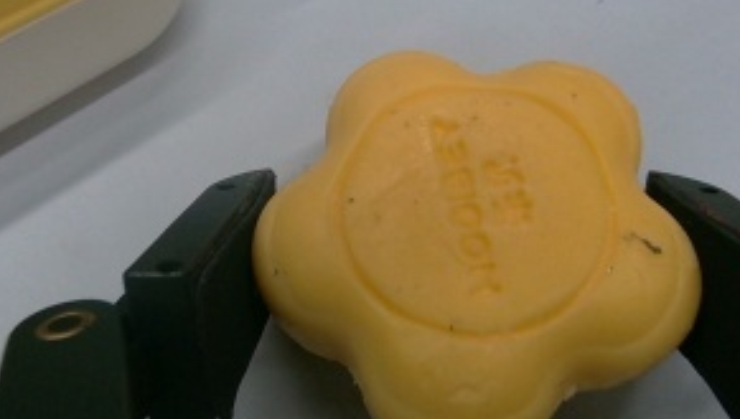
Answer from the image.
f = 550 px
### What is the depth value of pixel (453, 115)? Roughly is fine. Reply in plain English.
80 millimeters from the camera.

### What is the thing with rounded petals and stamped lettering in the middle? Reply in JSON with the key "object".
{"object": "bar of soap"}

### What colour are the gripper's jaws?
Very dark green, nearly black

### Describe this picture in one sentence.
A gripper's two jaws are on either side of a flower-shaped bar that looks like soap, above a pale surface, with part of a light-coloured container in the top left corner.

